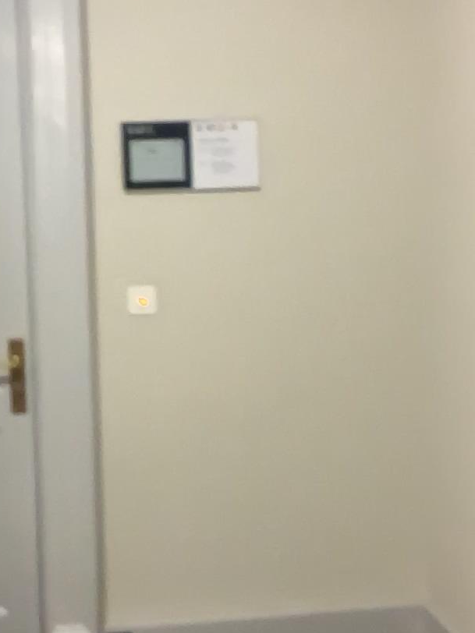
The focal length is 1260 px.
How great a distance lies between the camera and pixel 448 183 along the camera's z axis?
12.5 ft

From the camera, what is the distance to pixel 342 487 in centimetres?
398

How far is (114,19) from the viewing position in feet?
12.1

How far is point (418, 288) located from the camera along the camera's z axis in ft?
13.0

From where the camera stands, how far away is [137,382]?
3.83 m

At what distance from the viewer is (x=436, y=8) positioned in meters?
3.85

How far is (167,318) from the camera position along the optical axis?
383cm

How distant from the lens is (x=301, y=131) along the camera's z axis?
151 inches

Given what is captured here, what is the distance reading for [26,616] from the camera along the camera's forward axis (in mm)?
3983
